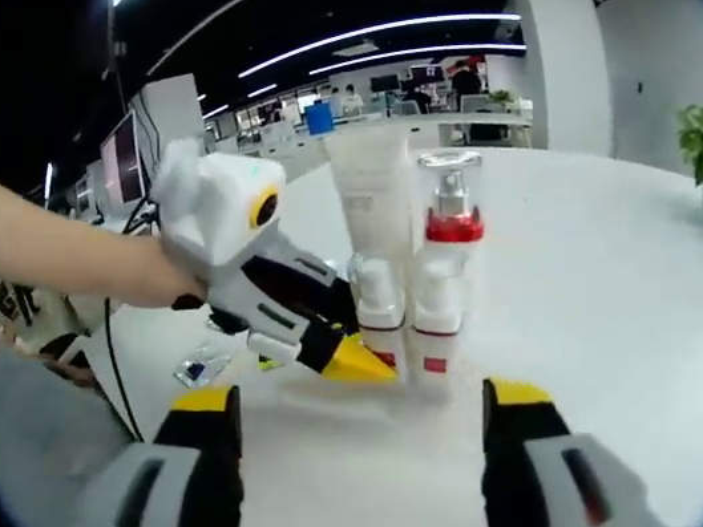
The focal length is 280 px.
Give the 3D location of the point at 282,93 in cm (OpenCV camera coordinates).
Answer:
(-144.4, -348.4, 483.9)

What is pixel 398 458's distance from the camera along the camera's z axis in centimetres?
15.6

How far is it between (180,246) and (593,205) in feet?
2.104

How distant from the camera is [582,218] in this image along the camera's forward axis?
1.176 feet

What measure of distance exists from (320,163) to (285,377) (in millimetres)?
2626

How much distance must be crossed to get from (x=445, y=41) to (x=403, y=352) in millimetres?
6037

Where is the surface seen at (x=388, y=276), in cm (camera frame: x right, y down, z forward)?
(2.1, 0.7, 15.3)

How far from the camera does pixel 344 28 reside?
3.457 m

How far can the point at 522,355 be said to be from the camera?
0.200 meters

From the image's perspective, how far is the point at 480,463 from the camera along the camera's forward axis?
13.6cm

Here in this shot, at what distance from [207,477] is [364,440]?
0.500 ft

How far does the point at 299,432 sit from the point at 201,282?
5.36 inches

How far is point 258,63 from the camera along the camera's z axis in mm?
4018

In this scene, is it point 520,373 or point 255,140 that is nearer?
point 520,373

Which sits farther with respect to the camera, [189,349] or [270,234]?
[189,349]

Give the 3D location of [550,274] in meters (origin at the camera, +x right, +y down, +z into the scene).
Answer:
(0.239, 0.013, 0.273)

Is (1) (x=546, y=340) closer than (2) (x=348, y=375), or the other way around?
(2) (x=348, y=375)

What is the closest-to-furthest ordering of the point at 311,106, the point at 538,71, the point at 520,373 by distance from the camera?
the point at 520,373
the point at 538,71
the point at 311,106

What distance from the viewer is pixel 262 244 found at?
0.186 m

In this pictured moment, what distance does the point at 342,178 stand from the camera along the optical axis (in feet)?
0.579

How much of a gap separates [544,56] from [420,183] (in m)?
2.656

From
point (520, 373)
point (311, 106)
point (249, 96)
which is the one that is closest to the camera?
point (520, 373)

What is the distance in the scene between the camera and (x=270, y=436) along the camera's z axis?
188mm
